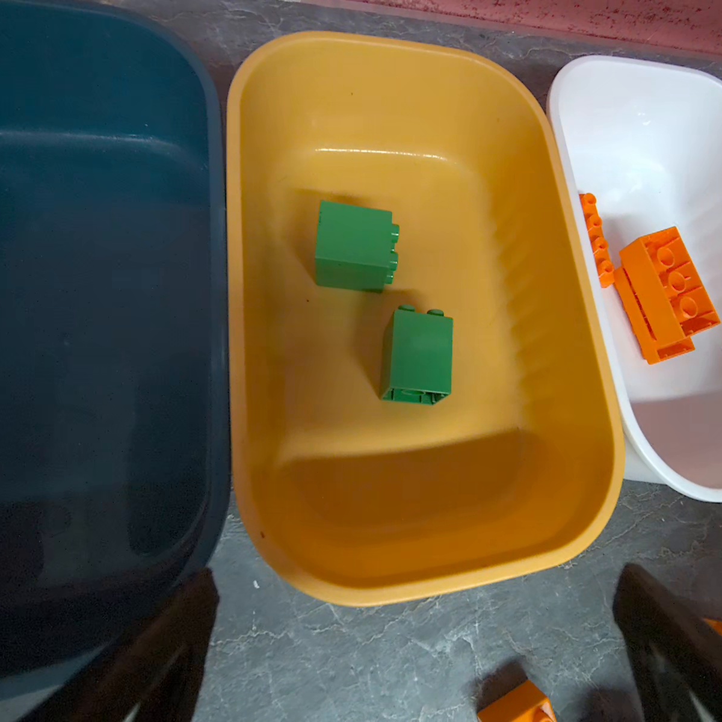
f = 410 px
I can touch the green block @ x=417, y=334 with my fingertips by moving 0.3 centimetres to the right, 0.5 centimetres up and 12.8 centimetres forward.
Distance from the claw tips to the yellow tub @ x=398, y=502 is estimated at 12.1 centimetres.
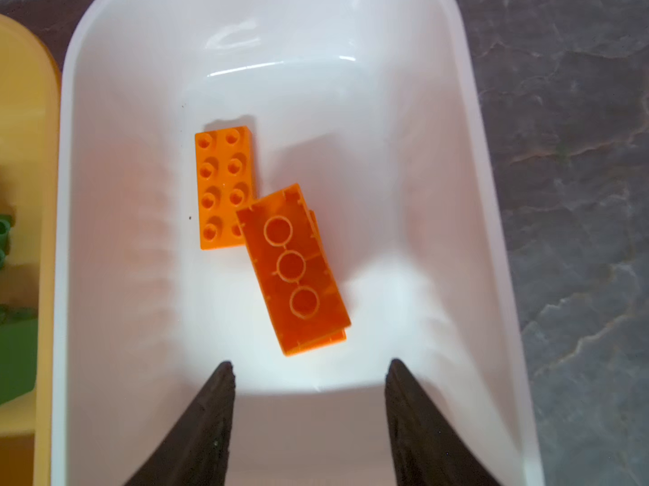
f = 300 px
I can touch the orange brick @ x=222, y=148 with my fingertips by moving 4.5 centimetres to the left, 3.9 centimetres up and 10.6 centimetres forward.
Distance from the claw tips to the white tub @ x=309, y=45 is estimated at 16.0 centimetres.
